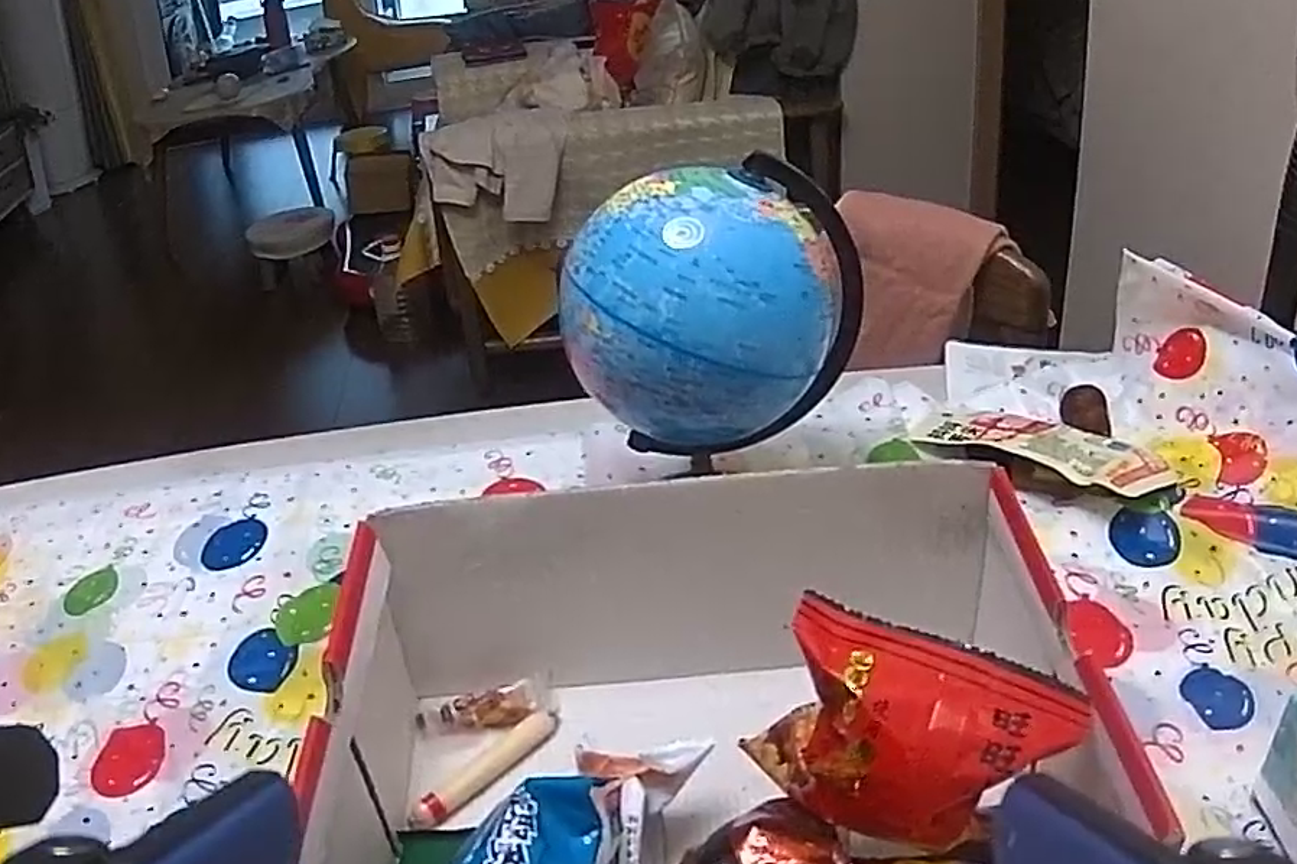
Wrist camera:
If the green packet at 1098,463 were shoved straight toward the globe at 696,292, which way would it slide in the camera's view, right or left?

left

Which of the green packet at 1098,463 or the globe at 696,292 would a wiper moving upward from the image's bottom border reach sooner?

the green packet

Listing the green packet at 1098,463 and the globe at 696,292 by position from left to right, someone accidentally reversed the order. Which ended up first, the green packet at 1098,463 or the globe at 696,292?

the green packet

